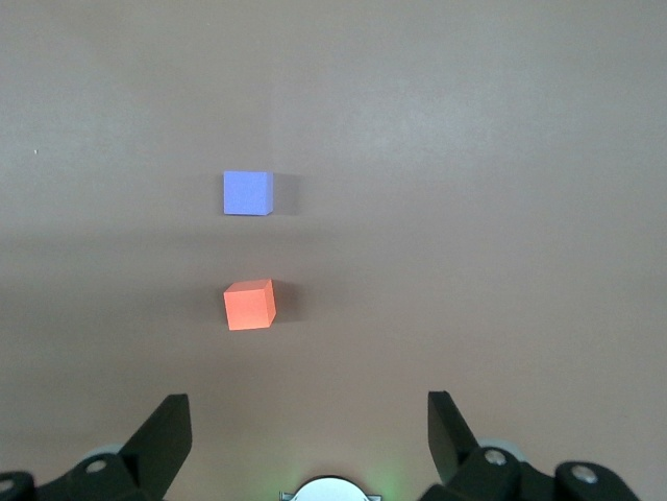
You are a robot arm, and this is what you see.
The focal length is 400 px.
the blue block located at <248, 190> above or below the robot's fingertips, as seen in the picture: above
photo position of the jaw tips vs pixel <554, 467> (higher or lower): higher
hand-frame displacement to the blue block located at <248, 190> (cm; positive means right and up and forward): (-11, +10, +42)
